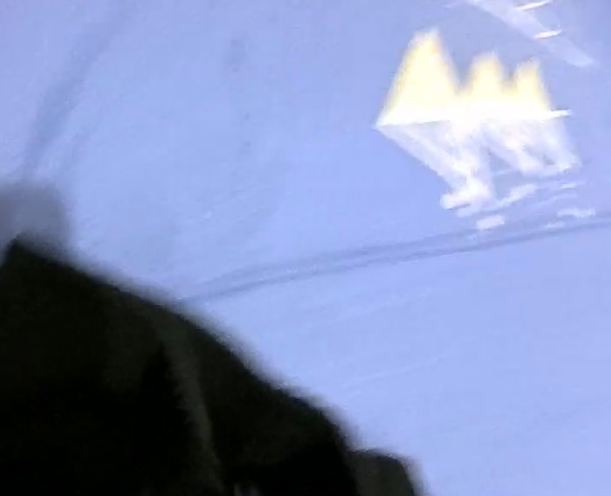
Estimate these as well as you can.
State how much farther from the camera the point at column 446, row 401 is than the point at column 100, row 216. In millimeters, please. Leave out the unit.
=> 55
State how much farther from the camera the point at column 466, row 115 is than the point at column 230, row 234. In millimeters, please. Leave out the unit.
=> 75
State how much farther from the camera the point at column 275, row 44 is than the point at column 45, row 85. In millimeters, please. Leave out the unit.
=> 52
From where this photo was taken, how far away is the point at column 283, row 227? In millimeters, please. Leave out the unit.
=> 264
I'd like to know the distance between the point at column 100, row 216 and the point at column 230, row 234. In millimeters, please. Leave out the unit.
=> 51
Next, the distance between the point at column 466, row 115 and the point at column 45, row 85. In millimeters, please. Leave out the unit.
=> 207
